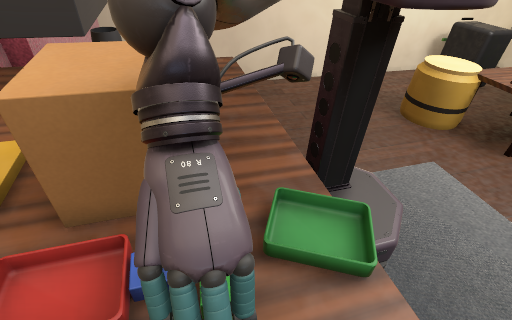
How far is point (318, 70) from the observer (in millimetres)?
2937

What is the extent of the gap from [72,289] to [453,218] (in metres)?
1.65

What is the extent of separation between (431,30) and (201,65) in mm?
3709

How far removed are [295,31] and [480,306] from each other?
2397 millimetres

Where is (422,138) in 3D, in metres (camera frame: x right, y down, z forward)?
(1.230, -0.159, 2.067)

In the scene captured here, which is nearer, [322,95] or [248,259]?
[248,259]

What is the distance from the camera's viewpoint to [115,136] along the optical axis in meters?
0.30

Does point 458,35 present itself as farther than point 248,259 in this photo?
Yes

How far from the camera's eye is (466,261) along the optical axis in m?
1.23

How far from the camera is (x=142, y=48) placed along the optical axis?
20.0 cm

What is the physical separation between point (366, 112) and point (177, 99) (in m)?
0.91

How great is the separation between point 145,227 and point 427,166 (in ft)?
6.43

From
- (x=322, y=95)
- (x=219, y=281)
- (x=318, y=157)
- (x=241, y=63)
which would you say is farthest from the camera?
(x=241, y=63)

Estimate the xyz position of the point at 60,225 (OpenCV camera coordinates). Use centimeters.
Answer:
(-25.4, 8.5, 36.4)

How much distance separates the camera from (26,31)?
0.44 meters

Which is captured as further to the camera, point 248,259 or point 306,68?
point 306,68

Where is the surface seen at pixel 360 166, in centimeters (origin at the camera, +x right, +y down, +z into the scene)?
(65.9, 4.1, 176.4)

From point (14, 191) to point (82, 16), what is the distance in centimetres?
30.0

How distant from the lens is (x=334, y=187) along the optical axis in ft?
3.84

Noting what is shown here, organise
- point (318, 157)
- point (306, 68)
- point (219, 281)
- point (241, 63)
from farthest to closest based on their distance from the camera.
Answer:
point (241, 63) > point (318, 157) > point (306, 68) > point (219, 281)

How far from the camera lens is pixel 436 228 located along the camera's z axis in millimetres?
1367

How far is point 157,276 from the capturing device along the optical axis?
0.581 ft

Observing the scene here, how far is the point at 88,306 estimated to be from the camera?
28.2 centimetres
